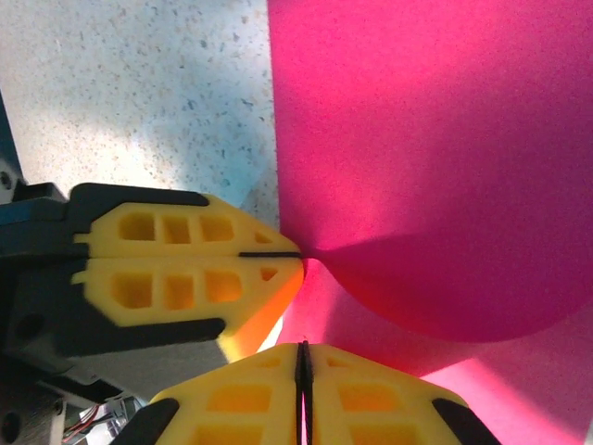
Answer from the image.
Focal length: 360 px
Say the depth of the spot at (282, 277). Answer: 0.111 metres
The spot at (96, 221) closer than the spot at (34, 133)? Answer: yes
What distance is the spot at (99, 341) from the camera at? Answer: 0.082 metres
Distance of the spot at (89, 216) from the lens? Answer: 0.101 metres
Does the gap between the lens and the spot at (456, 247) exceed 0.1 metres? Answer: no
Find the depth of the spot at (349, 159). Answer: 0.102 metres
